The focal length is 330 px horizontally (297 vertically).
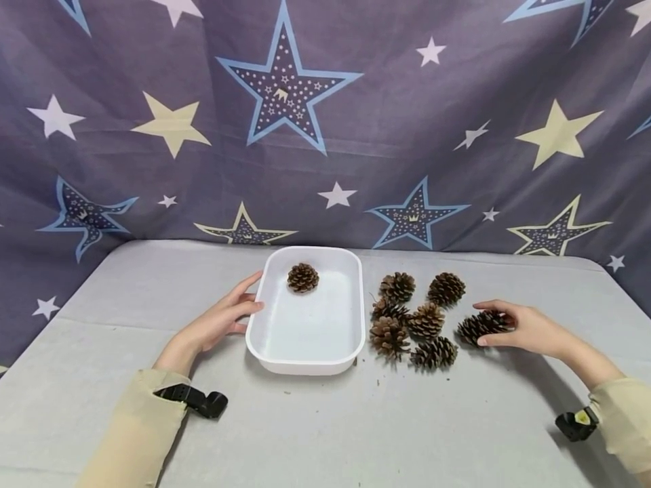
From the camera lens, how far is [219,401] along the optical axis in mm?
416

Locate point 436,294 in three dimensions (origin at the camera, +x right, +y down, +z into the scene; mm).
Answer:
(189, 95, 548)

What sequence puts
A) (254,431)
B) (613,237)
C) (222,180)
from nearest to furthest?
(254,431) → (222,180) → (613,237)

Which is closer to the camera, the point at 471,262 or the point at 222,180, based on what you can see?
the point at 222,180

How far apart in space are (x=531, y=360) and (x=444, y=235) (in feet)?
0.928

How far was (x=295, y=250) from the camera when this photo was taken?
600 mm

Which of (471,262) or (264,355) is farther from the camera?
(471,262)

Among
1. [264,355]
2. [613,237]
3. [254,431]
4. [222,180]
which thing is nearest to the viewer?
[254,431]

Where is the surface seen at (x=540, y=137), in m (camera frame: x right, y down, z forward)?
(0.343, -0.190, 0.509)

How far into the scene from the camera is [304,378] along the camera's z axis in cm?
46.3

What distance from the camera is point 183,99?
1.616ft

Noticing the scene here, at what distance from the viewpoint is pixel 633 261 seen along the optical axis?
61.9cm

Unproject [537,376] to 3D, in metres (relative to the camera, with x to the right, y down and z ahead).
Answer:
(0.309, 0.215, 0.465)

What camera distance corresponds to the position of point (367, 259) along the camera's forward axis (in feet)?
2.188

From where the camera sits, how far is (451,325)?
535 mm

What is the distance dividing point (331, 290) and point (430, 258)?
0.763 ft

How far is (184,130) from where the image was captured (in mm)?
528

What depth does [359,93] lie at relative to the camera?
438mm

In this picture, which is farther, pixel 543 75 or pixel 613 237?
pixel 613 237

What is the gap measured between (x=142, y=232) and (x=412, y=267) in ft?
1.842

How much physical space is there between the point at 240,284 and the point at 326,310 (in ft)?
0.499

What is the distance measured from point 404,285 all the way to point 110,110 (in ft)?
1.768

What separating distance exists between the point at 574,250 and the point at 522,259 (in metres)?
0.113
